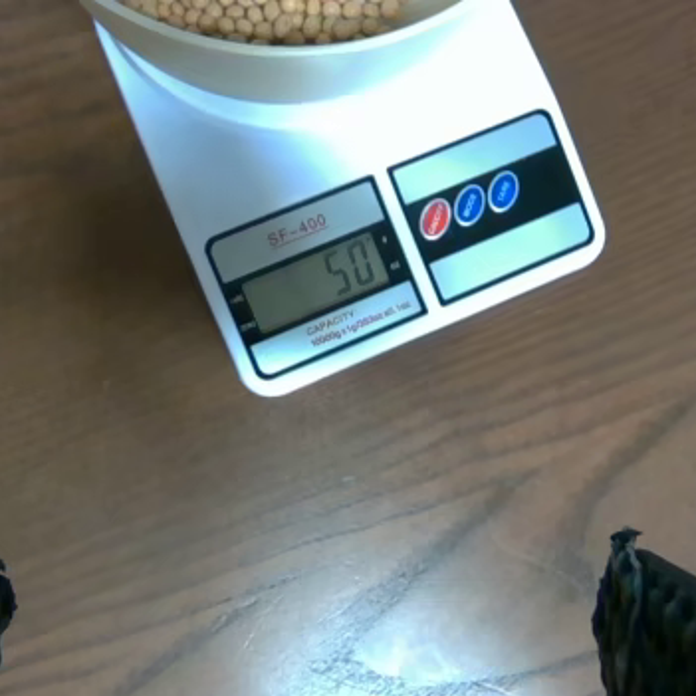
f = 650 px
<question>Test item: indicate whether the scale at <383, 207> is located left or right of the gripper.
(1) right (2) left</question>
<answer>(1)</answer>
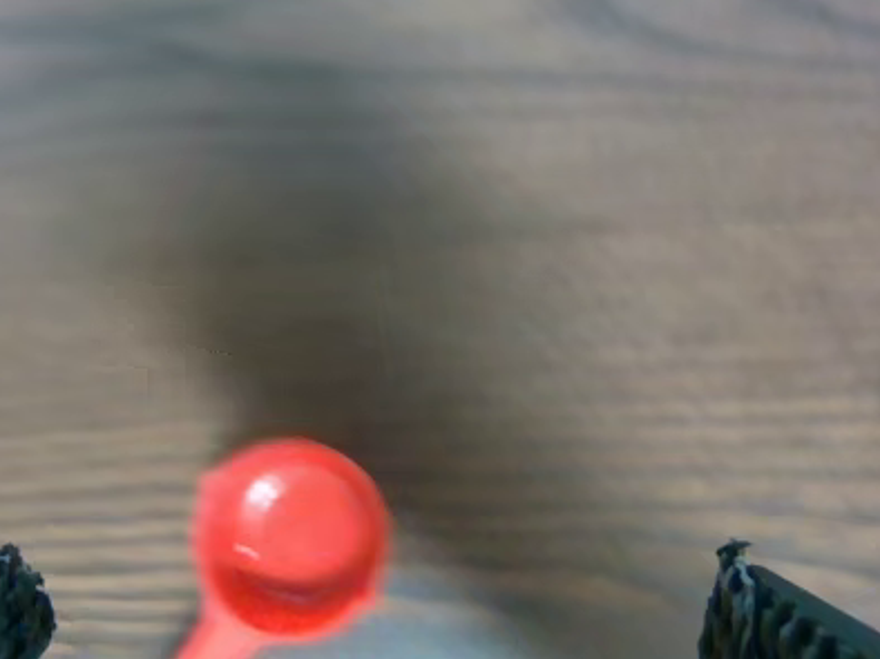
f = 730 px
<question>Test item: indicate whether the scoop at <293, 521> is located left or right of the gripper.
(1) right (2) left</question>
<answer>(2)</answer>
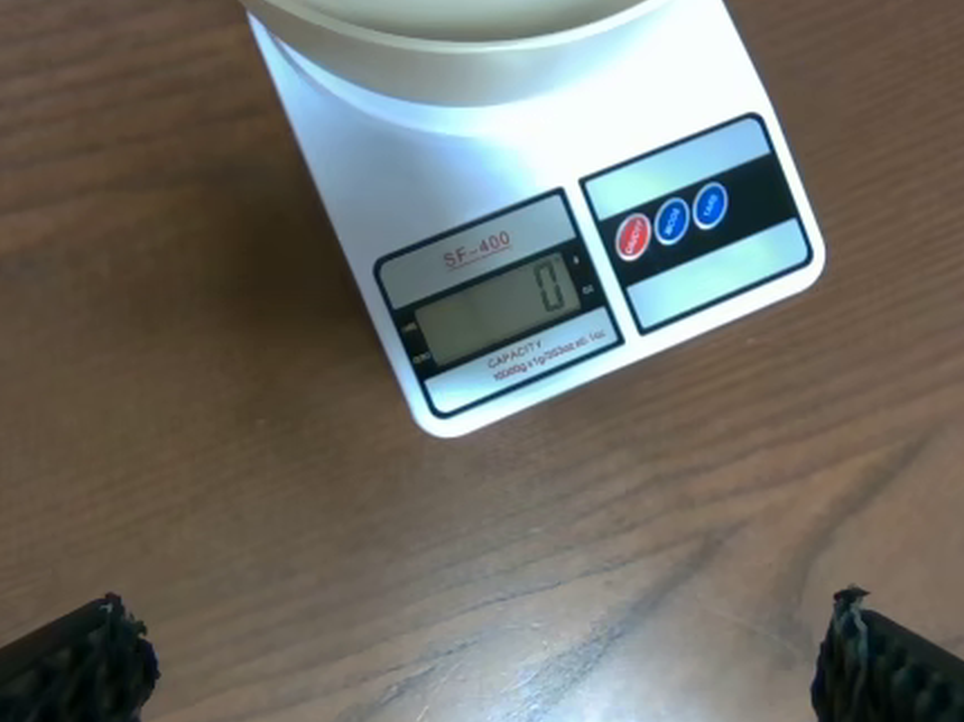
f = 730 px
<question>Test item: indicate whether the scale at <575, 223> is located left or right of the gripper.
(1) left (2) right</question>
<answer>(2)</answer>
